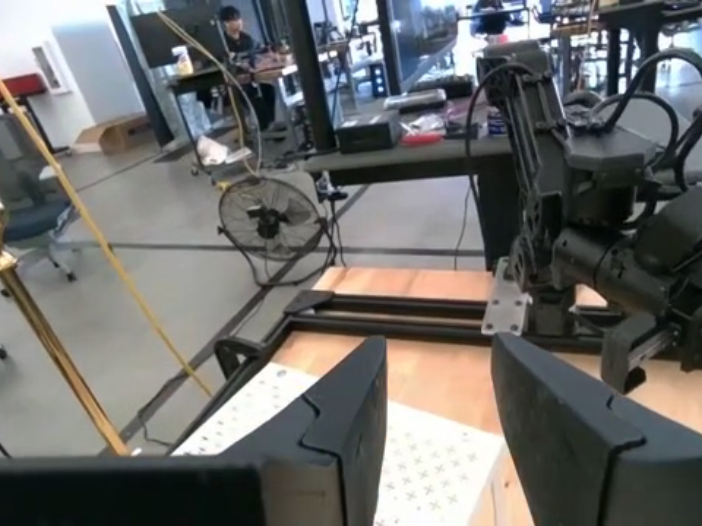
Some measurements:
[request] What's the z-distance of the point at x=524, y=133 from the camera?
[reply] 0.49 metres
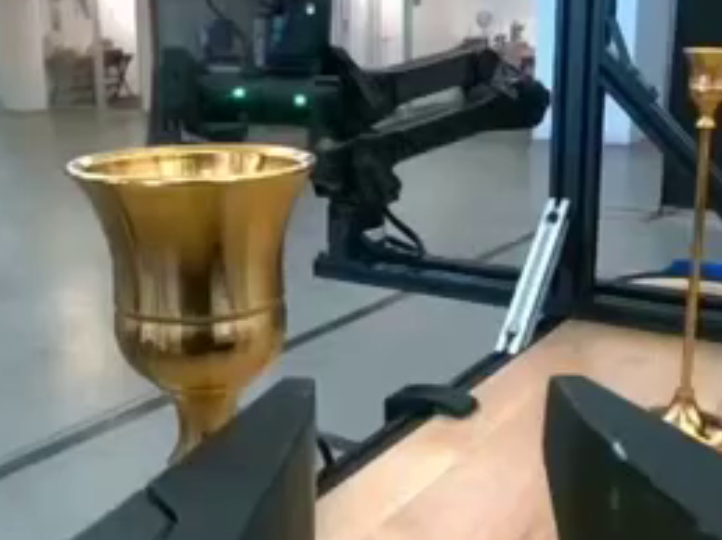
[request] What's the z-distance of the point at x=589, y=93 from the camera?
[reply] 0.75 metres
